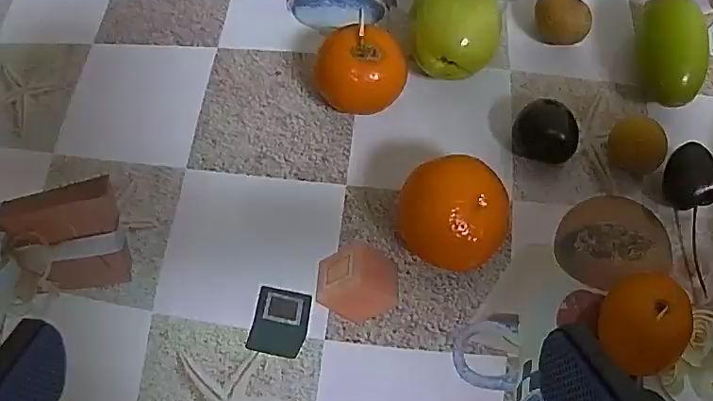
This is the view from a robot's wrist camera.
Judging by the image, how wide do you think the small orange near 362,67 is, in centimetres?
3.6 cm
